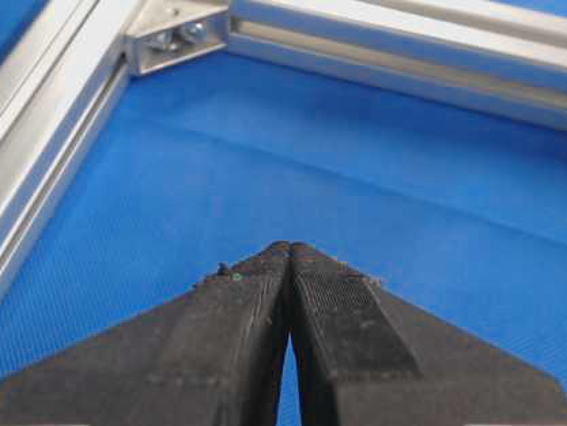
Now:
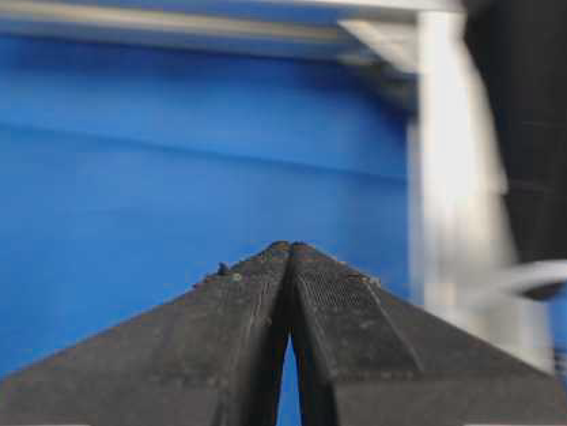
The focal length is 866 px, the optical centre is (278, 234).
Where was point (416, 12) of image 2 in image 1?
out of view
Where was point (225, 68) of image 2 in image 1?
[566, 149]
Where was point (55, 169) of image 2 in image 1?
[388, 238]
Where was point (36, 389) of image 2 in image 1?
on the gripper
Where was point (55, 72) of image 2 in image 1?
[385, 129]
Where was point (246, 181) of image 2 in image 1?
out of view
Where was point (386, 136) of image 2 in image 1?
out of view
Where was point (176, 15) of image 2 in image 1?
[521, 85]
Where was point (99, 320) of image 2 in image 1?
hidden
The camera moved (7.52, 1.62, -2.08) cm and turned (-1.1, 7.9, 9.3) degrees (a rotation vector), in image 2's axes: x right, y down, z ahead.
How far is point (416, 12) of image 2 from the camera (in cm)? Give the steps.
In image 1: out of view, so can't triangulate
Depth by eye ≈ 33.1 cm
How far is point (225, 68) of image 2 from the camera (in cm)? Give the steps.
In image 1: (566, 149)
Lens distortion: small
With the camera's turn undone = (566, 149) rotated by (1.1, -7.9, -9.3) degrees = (421, 101)
Disparity in x = 421 - 225 = 196 px
Pixels from centre = 421 - 278 = 143 px
Depth = (focal length * move right - pixels from centre * move ahead) / disparity = (866 * 7.52 - 143 * (-2.08)) / 196 = (6512.32 - (-297.44)) / 196 = 6809.76 / 196 = 34.7 cm
